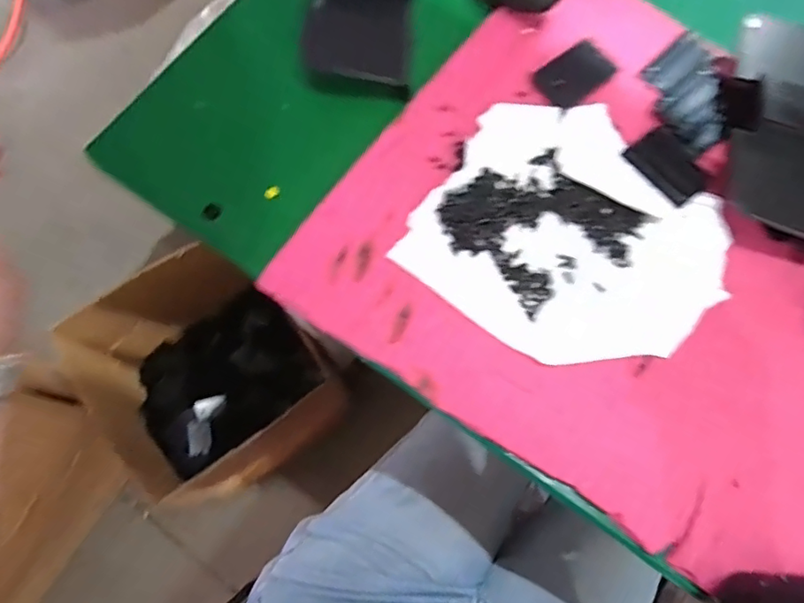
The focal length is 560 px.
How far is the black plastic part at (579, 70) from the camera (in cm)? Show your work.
Opposite edges: (544, 97), (602, 52)
True size ≈ 5.1 cm
Apparent size = √((602 − 544)² + (97 − 52)²) = 73 px
Distance = focal length × true size ÷ apparent size = 560 × 5.1 ÷ 73 = 39.1 cm
